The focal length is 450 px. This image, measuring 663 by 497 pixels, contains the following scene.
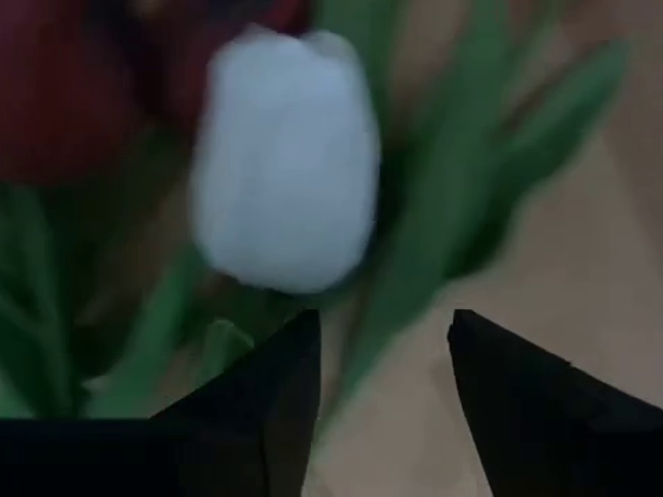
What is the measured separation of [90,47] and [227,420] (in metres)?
0.07

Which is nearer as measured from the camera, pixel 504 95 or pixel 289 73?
pixel 289 73

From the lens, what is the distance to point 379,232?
113mm

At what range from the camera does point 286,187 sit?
0.227 ft

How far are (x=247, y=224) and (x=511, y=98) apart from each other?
2.79 inches

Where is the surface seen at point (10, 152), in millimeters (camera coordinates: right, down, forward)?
(-59, -18, 84)

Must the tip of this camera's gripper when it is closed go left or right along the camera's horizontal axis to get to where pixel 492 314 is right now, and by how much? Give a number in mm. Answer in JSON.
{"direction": "right", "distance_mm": 29}

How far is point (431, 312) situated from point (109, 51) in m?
0.10

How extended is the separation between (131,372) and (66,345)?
0.74 inches

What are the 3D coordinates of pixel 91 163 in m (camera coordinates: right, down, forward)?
(-0.048, -0.017, 0.092)

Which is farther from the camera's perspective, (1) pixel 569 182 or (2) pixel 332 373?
(2) pixel 332 373

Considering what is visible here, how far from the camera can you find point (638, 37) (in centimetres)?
9.9

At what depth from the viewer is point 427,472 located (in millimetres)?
136

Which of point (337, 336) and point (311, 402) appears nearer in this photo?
point (311, 402)

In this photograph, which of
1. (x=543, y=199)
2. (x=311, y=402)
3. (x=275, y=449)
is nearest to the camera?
(x=275, y=449)

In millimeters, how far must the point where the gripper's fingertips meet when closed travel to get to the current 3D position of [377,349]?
20

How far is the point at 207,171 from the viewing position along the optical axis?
7.0cm

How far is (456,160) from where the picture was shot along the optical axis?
0.10 m

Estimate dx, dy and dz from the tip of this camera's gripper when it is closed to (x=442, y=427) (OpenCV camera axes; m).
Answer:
(0.018, 0.034, 0.022)

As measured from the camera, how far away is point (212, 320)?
126mm

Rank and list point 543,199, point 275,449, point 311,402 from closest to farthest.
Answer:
point 275,449 < point 311,402 < point 543,199

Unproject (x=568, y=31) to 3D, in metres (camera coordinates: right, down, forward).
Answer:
(0.054, -0.050, 0.100)

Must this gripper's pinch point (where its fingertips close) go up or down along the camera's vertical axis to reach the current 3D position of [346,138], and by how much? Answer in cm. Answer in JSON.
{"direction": "up", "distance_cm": 3.6}

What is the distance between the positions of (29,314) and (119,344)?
0.95 inches

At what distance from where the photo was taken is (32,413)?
4.90 inches

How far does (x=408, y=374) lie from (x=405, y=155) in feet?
0.20

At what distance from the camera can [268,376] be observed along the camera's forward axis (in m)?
0.07
